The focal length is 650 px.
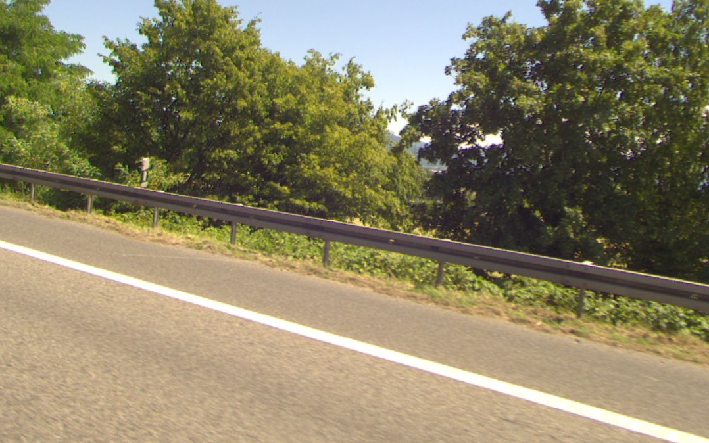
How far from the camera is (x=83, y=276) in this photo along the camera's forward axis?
755 cm

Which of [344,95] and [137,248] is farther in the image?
[344,95]

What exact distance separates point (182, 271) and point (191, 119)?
381 inches

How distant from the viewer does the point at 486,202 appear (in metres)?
13.3

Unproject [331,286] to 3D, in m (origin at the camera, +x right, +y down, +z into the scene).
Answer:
(-0.32, 0.87, 9.13)

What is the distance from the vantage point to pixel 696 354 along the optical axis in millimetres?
7534

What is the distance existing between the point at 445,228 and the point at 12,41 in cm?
2246

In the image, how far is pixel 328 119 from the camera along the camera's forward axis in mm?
18452

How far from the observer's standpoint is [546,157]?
16156 mm

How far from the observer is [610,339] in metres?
7.79

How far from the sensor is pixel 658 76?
12378 mm

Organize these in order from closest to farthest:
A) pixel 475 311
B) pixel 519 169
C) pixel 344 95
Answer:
pixel 475 311
pixel 519 169
pixel 344 95

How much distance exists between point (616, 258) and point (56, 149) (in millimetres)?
15206

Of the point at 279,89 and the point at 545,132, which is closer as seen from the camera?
the point at 545,132

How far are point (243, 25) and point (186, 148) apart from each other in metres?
4.40

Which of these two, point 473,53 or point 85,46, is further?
point 85,46

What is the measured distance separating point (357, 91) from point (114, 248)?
1300cm

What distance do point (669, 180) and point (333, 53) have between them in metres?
11.5

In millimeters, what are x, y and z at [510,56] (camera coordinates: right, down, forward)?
(3425, -3485, 14173)

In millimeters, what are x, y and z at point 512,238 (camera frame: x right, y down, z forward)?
(3180, 330, 13298)

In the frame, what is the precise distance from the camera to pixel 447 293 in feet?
31.2

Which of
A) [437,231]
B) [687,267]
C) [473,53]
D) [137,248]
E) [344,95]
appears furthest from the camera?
[344,95]

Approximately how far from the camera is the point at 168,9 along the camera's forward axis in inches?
694
